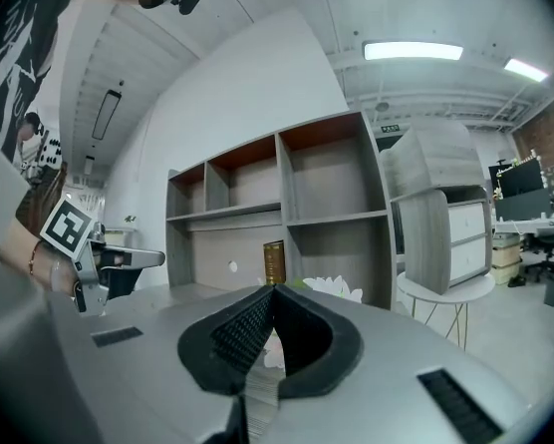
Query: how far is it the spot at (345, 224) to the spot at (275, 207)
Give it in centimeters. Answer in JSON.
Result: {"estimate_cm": 23.4}
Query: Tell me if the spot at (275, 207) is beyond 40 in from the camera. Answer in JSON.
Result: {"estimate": false}
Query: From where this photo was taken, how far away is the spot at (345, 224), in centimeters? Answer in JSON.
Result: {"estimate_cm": 46.4}
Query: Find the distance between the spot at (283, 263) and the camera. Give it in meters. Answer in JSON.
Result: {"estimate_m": 0.393}
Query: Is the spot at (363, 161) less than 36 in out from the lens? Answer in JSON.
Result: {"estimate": true}
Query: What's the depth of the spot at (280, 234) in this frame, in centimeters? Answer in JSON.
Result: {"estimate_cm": 54.5}
